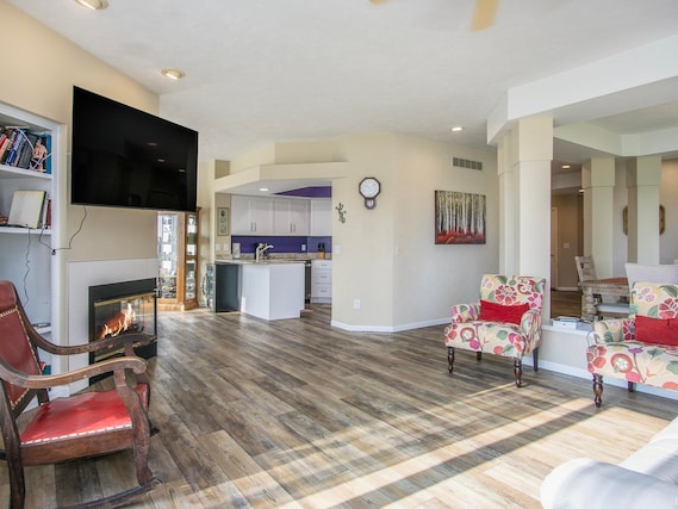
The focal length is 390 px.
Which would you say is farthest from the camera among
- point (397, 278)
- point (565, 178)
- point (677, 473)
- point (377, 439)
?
point (565, 178)

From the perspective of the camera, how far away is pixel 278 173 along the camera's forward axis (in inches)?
222

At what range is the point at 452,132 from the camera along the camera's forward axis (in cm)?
540

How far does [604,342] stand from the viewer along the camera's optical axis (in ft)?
9.96

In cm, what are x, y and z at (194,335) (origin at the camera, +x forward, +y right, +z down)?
(502, -188, 106)

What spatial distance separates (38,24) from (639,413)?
5.09 metres

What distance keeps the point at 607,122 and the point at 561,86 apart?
2.07m

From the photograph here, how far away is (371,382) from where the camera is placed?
135 inches

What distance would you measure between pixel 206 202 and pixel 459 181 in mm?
4534

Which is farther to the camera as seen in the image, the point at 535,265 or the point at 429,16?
the point at 535,265

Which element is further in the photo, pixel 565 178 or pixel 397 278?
pixel 565 178

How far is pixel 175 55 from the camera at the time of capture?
320 cm

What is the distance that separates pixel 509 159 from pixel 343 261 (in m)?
2.45

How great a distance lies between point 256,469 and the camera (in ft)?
6.76

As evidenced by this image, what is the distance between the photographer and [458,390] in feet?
10.7

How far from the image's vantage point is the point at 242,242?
7.78 m

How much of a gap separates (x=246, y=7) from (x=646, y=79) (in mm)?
3113

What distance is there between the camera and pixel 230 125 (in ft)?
16.8

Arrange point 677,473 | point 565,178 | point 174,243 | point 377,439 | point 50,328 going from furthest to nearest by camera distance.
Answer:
point 565,178 → point 174,243 → point 50,328 → point 377,439 → point 677,473

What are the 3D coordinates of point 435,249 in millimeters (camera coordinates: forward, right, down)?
(5815, 1413, -67)

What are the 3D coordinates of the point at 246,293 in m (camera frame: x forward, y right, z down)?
(6.66, -1.61, 0.68)

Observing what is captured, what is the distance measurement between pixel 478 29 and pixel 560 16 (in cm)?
78
